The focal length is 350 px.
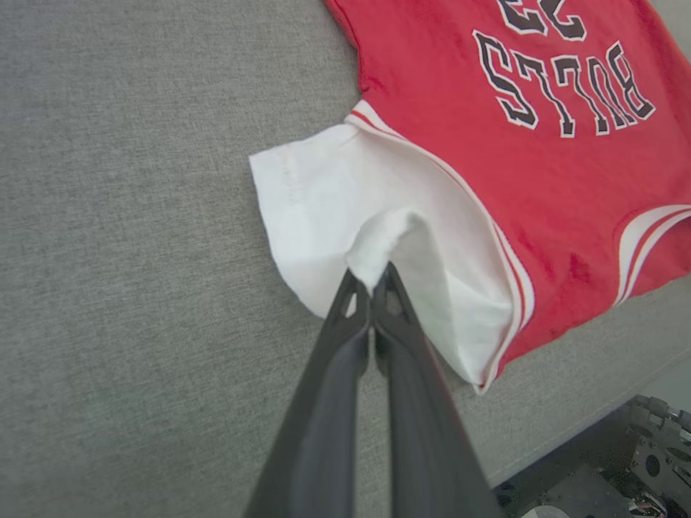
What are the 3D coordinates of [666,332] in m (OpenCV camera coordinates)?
(0.213, 0.049, 0.220)

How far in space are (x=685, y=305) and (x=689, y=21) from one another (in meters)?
0.34

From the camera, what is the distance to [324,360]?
0.07 metres

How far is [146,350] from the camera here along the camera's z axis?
0.437 feet

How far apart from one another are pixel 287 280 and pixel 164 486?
0.09 meters

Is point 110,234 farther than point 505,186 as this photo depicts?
No

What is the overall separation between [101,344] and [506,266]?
0.16 metres

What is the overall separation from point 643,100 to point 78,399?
38.7cm

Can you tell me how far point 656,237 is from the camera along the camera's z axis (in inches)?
7.78

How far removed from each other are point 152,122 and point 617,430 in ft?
1.78

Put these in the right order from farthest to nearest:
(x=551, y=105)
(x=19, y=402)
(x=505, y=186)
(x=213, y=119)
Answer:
(x=551, y=105), (x=505, y=186), (x=213, y=119), (x=19, y=402)

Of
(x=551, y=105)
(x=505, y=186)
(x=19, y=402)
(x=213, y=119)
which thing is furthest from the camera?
(x=551, y=105)

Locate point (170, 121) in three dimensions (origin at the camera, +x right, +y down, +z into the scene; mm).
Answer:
(-75, -59, 151)

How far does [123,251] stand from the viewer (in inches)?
5.38

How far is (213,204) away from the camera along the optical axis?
0.15m

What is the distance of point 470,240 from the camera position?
0.15m

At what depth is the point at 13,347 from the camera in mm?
122

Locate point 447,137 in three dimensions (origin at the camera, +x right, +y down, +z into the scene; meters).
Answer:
(0.054, -0.065, 0.183)

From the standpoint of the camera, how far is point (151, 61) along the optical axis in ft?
0.51

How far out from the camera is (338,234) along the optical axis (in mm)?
148

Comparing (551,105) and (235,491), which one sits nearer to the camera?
(235,491)

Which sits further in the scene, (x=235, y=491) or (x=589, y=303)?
(x=589, y=303)

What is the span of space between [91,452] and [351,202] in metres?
0.13
